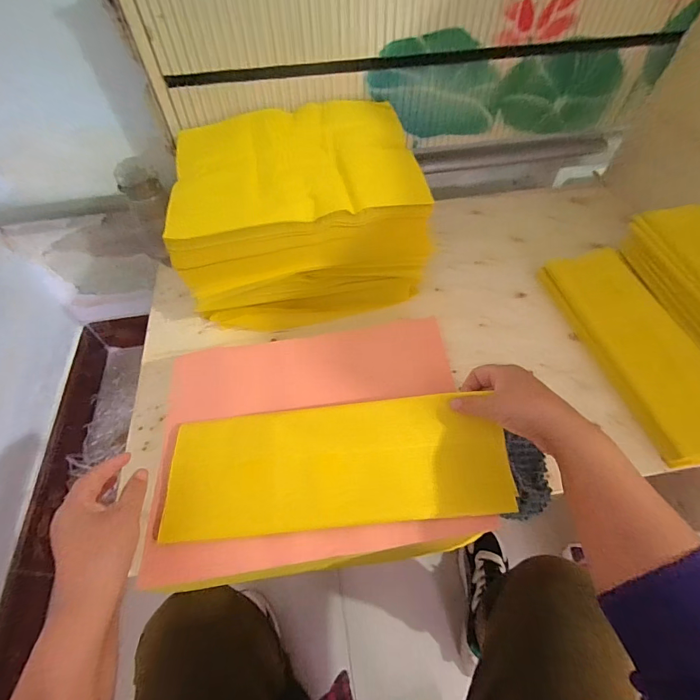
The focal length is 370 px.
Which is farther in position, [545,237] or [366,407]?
[545,237]

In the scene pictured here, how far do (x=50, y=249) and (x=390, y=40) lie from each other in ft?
2.78

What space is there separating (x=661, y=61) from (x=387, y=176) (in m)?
0.63

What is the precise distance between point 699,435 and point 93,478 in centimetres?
69.9

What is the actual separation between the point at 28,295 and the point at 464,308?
97.6 centimetres

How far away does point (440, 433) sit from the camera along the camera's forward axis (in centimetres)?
40.5

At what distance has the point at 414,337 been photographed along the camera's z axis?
0.51 metres

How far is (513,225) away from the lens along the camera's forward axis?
0.79m

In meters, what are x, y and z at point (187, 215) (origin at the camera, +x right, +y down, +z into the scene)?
(-0.216, -0.179, 0.498)

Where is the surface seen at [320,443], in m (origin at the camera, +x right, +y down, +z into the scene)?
(-0.032, 0.101, 0.404)

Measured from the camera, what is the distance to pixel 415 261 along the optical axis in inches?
23.30

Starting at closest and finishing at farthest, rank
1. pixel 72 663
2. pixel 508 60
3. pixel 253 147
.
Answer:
1. pixel 72 663
2. pixel 253 147
3. pixel 508 60

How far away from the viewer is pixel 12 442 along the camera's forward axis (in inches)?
30.22

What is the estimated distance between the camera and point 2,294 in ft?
2.66

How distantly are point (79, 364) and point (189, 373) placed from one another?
72.6cm

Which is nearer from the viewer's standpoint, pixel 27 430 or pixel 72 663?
pixel 72 663

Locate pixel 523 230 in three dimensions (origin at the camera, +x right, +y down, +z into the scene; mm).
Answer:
(358, -246, 771)

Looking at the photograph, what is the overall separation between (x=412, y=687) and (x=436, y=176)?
3.402 ft

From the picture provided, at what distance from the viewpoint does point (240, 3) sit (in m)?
0.53

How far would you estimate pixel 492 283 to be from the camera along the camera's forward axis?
67.9 cm

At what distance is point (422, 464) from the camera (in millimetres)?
400

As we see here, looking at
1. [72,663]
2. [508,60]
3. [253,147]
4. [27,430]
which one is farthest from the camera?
[27,430]

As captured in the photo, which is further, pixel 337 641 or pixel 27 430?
pixel 27 430
